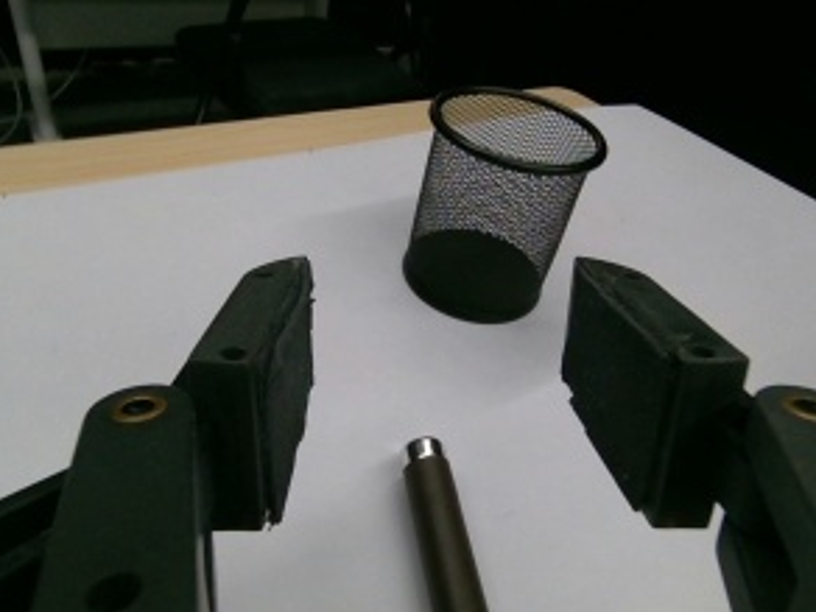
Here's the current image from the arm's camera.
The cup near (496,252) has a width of 7.5cm.
